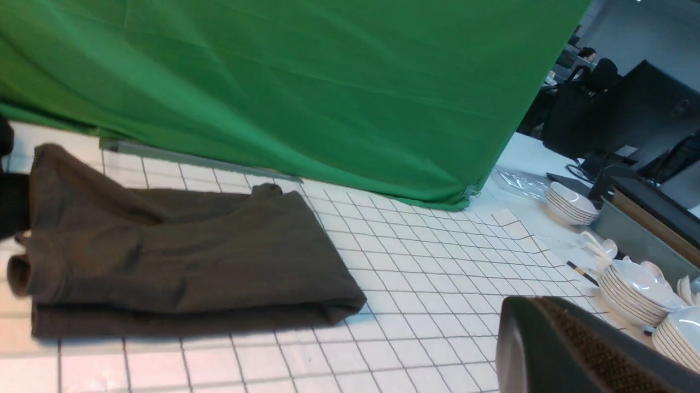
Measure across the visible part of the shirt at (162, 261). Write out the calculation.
Physical size ≈ 32.4 cm
Endpoints: (28, 238), (365, 297)
Size in pixels = √((365 - 28)² + (297 - 238)²) = 342 px
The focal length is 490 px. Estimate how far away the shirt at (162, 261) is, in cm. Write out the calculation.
Depth = focal length · physical size / size in pixels = 490 · 32.4 / 342 = 46.4 cm
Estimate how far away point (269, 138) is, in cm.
76.3
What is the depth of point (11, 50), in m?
0.571
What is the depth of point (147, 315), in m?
0.430
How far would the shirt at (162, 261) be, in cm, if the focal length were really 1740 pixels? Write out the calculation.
Depth = focal length · physical size / size in pixels = 1740 · 32.4 / 342 = 164.8 cm
